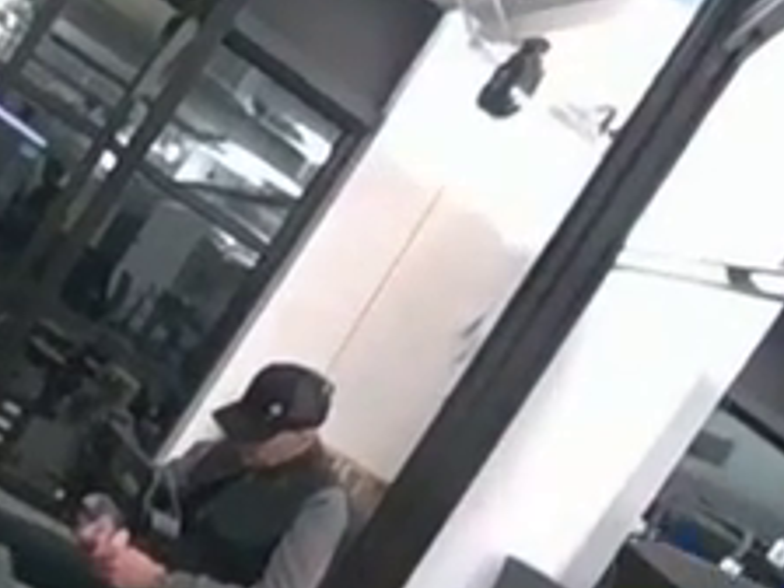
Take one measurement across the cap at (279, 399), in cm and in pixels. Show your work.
Physical size ≈ 29.6 cm
Edge pixels: (214, 417), (332, 385)
Size in the image = √((332 − 214)² + (417 − 385)²) = 122 px
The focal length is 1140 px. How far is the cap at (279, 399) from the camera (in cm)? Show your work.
Distance = focal length × physical size ÷ size in the image = 1140 × 29.6 ÷ 122 = 276.6 cm
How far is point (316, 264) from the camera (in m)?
4.678
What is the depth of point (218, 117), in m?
4.579
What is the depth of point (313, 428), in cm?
273.2
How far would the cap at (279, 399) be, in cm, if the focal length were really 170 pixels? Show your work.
Distance = focal length × physical size ÷ size in the image = 170 × 29.6 ÷ 122 = 41.2 cm
